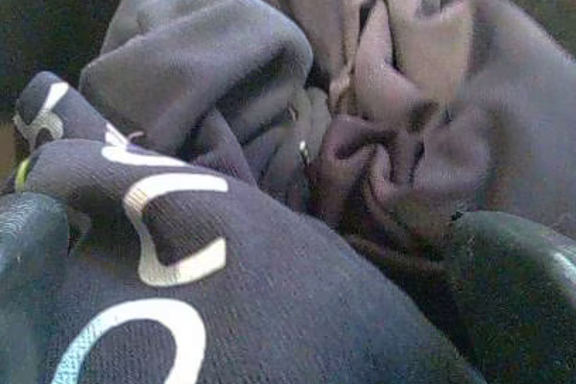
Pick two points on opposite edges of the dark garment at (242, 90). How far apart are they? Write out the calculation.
True size ≈ 7.9 cm
Edge pixels: (108, 30), (323, 127)
Apparent size = √((323 − 108)² + (127 − 30)²) = 236 px
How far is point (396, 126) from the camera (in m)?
0.174
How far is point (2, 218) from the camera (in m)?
0.084
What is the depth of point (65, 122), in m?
0.164
